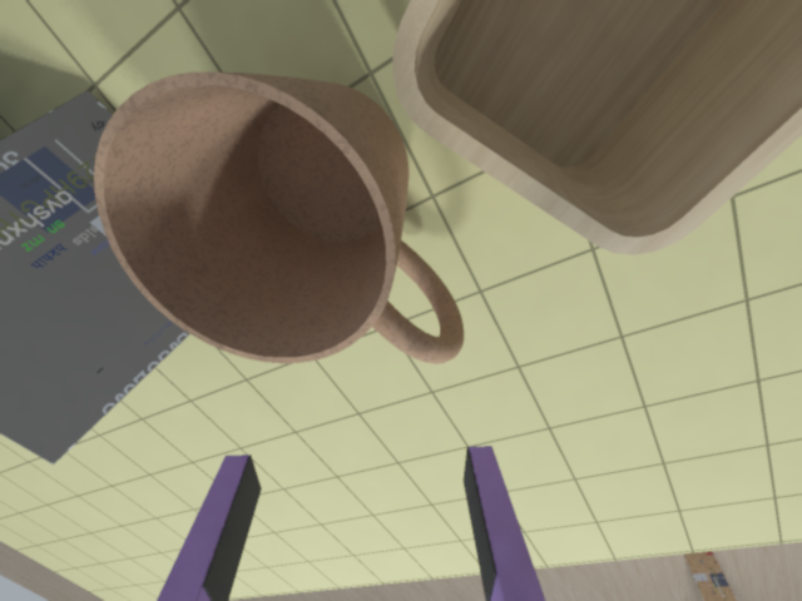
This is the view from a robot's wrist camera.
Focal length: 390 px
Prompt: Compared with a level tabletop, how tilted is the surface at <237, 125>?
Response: 85 degrees.

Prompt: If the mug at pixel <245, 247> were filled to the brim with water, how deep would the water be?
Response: 8 centimetres.

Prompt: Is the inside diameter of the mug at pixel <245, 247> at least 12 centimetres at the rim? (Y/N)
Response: N.

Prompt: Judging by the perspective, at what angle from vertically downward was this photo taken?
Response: 33 degrees.

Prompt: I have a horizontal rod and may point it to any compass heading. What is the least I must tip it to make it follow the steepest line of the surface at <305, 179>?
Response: 0 degrees.

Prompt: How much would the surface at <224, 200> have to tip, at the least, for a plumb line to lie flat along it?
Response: 5 degrees.

